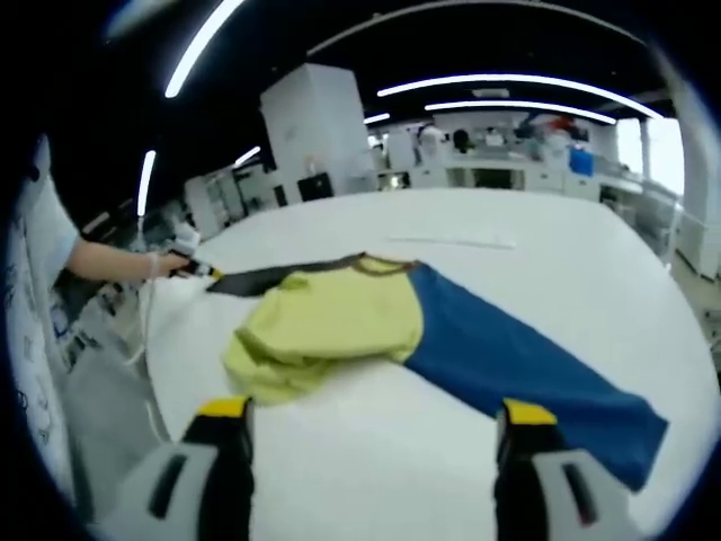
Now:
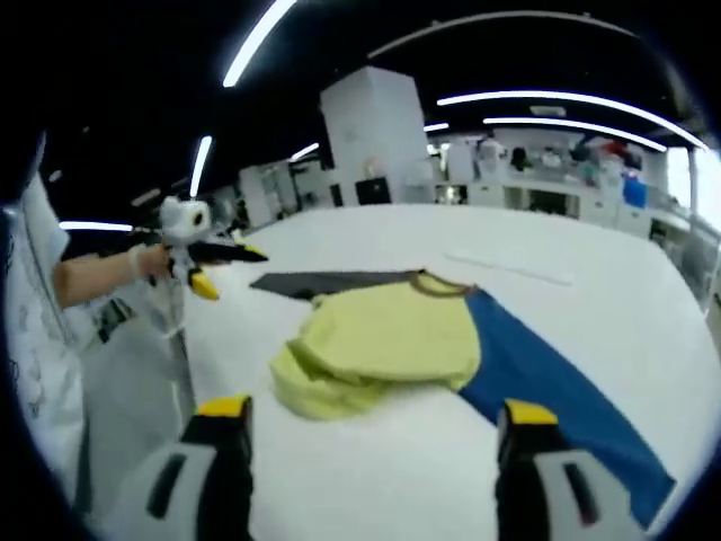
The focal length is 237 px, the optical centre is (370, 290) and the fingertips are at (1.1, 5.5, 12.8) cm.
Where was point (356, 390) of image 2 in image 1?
[300, 371]
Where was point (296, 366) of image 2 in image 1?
[245, 355]
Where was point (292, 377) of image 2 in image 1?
[240, 365]
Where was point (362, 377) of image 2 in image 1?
[305, 357]
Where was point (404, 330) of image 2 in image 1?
[347, 310]
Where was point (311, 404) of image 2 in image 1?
[259, 389]
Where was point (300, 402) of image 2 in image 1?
[249, 389]
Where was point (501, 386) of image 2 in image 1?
[447, 351]
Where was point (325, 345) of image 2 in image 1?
[269, 331]
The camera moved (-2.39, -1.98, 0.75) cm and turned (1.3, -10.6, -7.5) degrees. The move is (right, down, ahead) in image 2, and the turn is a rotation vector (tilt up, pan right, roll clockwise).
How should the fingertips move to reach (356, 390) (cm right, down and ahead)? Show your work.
Match in image 1: (300, 371)
Lens distortion: too large to triangulate
Depth by eye ≈ 24.1 cm
Right of the camera ≈ -1.6 cm
Down from the camera ≈ 10.9 cm
From the fingertips = (right, down, depth) − fingertips = (-1.6, 10.9, 24.1) − (1.1, 5.5, 12.8) = (-2.7, 5.4, 11.3) cm
Would the fingertips close on that exact spot? no
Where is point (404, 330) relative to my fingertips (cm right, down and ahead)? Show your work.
Match in image 1: (347, 310)
Lens distortion: too large to triangulate
Depth by eye ≈ 32.5 cm
Right of the camera ≈ 4.8 cm
Down from the camera ≈ 5.7 cm
From the fingertips = (right, down, depth) − fingertips = (4.8, 5.7, 32.5) − (1.1, 5.5, 12.8) = (3.7, 0.2, 19.7) cm
Would the fingertips close on that exact spot? no
